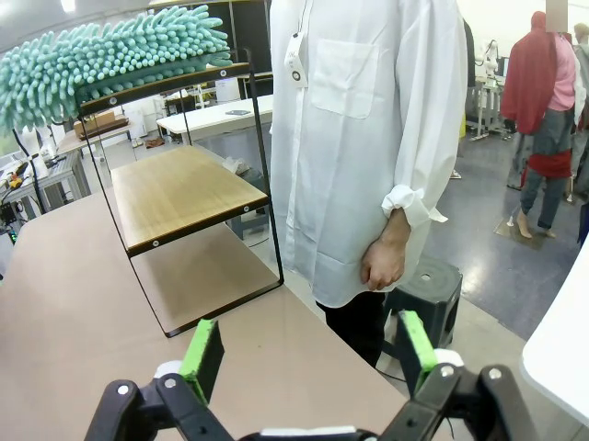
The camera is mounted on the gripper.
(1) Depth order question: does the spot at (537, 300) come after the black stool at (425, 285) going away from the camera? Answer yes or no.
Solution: yes
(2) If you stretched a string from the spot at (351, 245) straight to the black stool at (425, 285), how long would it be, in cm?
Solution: 59.9 cm
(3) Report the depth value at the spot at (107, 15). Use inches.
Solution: 168.4 in
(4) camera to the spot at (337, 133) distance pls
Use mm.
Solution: 575 mm
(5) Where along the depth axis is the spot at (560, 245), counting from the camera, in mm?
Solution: 1769 mm
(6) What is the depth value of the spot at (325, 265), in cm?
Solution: 72.0 cm
